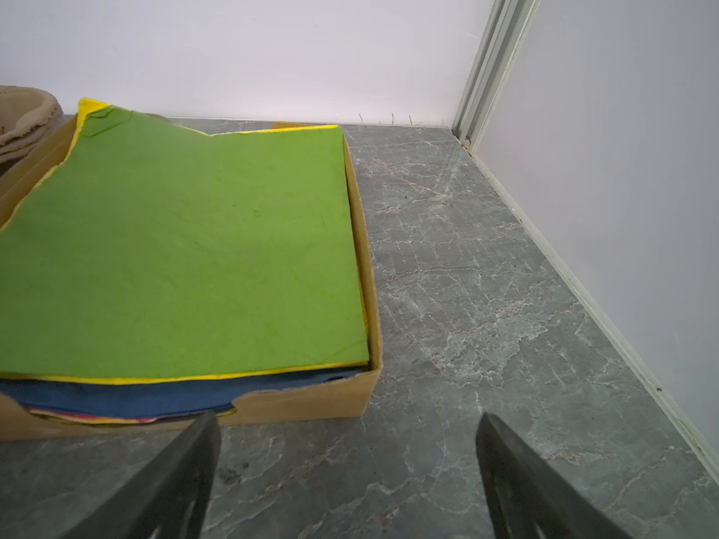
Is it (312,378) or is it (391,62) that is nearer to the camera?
(312,378)

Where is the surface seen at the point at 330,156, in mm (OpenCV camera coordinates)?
(-23, -84, 236)

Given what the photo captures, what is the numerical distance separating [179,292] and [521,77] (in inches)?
16.90

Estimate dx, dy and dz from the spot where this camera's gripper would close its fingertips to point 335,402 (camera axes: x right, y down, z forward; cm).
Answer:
(-0.7, 1.3, 5.2)

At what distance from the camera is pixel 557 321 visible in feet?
0.775

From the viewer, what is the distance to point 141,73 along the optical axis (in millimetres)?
342

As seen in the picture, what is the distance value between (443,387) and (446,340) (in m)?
0.032

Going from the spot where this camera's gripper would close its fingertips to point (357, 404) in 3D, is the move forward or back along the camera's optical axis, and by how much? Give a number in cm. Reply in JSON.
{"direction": "forward", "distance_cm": 5.9}

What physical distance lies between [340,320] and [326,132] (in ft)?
0.536

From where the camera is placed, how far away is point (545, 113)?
345mm

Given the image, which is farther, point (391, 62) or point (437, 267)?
point (391, 62)

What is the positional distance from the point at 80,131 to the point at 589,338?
0.399 m

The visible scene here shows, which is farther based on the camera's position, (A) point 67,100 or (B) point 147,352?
(A) point 67,100

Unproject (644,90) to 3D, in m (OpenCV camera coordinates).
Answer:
(0.234, -0.138, 0.255)

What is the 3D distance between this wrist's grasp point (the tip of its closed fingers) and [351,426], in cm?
8.0

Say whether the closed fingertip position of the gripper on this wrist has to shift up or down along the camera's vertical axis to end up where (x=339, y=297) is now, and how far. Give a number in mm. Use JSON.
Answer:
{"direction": "up", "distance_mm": 34}

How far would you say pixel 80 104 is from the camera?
0.212 metres

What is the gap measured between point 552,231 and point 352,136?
253 mm

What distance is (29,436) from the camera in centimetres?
13.7

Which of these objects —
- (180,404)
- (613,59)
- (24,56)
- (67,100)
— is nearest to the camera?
(180,404)

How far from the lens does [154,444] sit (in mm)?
149

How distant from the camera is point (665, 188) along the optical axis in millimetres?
246

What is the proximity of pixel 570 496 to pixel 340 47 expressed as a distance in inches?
17.11

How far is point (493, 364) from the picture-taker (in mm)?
205

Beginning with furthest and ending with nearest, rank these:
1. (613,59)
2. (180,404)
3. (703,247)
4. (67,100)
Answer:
(67,100)
(613,59)
(703,247)
(180,404)

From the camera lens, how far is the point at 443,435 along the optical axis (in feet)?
0.570

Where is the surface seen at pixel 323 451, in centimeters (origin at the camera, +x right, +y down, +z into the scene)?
(-1.9, 8.8, 15.9)
